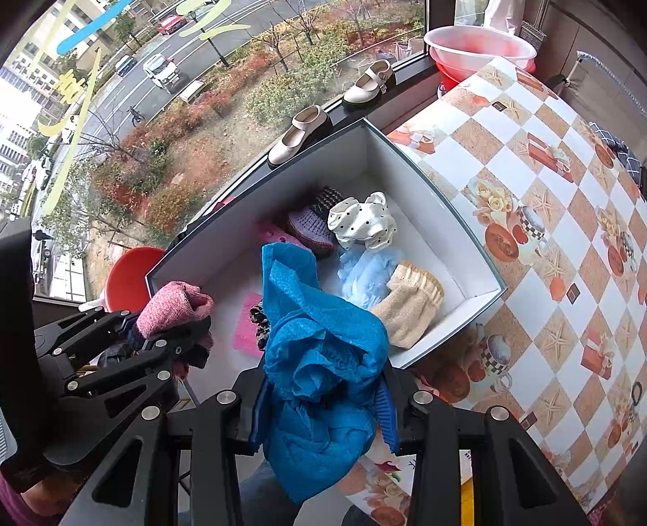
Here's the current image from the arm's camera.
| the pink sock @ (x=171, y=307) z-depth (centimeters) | 13.6 |
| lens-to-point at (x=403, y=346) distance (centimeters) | 21.8 |
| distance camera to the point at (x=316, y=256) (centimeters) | 27.7 |
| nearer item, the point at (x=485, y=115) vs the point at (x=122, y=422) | point at (x=122, y=422) |
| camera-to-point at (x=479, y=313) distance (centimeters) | 16.9 |
